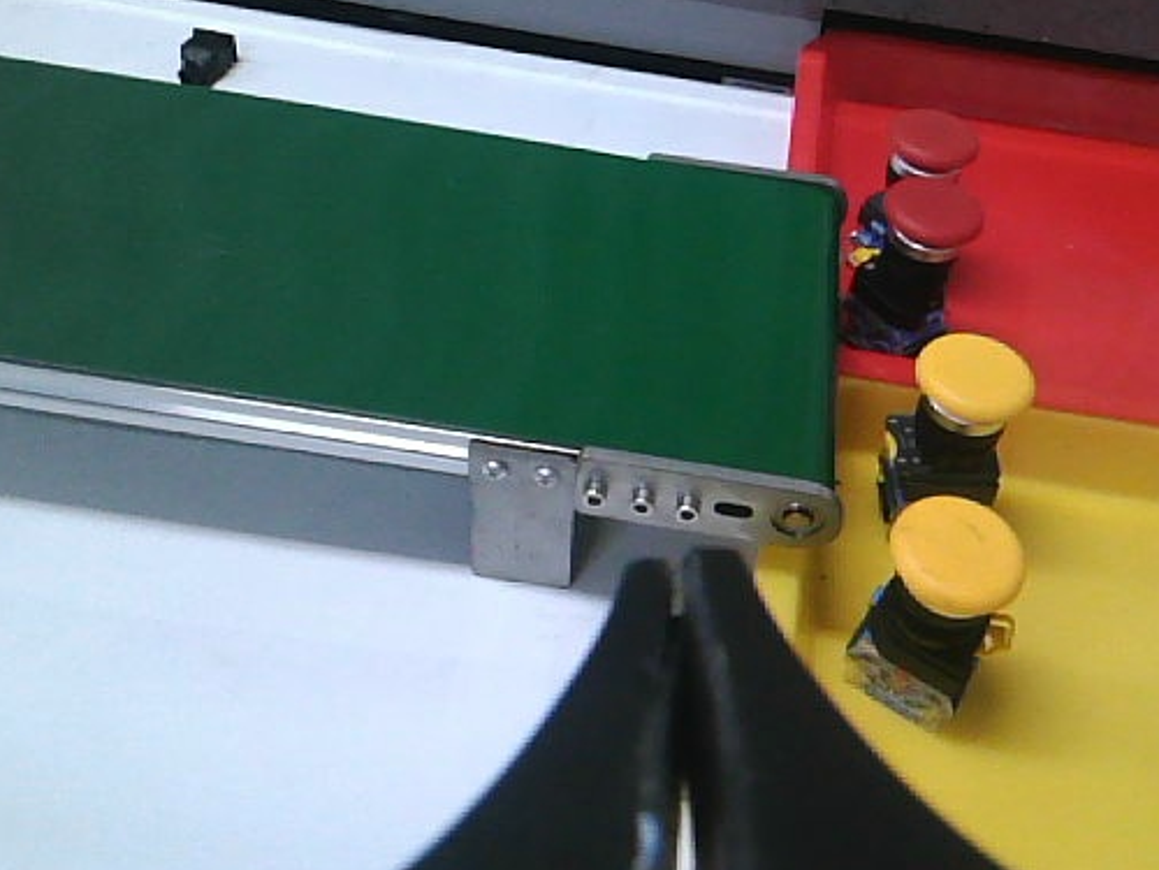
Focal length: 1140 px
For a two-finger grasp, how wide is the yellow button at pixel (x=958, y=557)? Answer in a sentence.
Side to side, the width of the yellow button at pixel (x=958, y=557) is about 3.6 centimeters.
